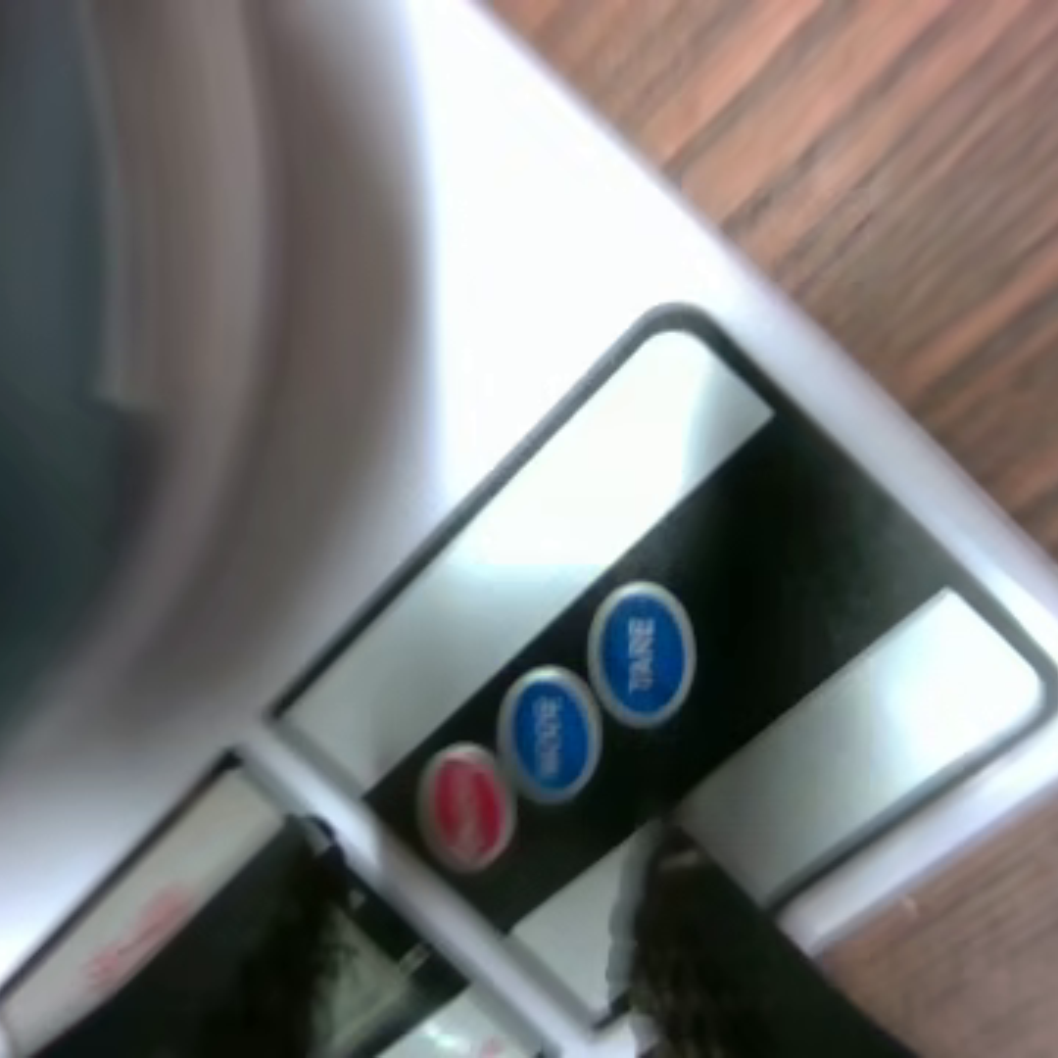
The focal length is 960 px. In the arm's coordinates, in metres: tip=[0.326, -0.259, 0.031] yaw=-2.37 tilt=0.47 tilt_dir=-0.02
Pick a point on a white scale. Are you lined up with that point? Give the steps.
White scale: at (615, 586)
Where the gripper would land: (532, 811)
Offset right in the image: about 0.010 m
Offset up in the image: about 0.027 m
Image right, in the arm's axes = (cos(yaw), sin(yaw)) = (cos(-2.37), sin(-2.37)) = (-0.717, -0.697)
Image up, in the arm's axes = (-sin(yaw), cos(yaw)) = (0.697, -0.717)
Move = offset right * image right + offset up * image up = 0.010 * (-0.717, -0.697) + 0.027 * (0.697, -0.717) = (0.012, -0.026) m
Target = tip + move = (0.326, -0.259) + (0.012, -0.026) = (0.338, -0.285) m
Length of the move = sqrt(0.012^2 + (-0.026)^2) = 0.029 m
Lined up (within 0.02 m)? 0.029 >= 0.02, so no
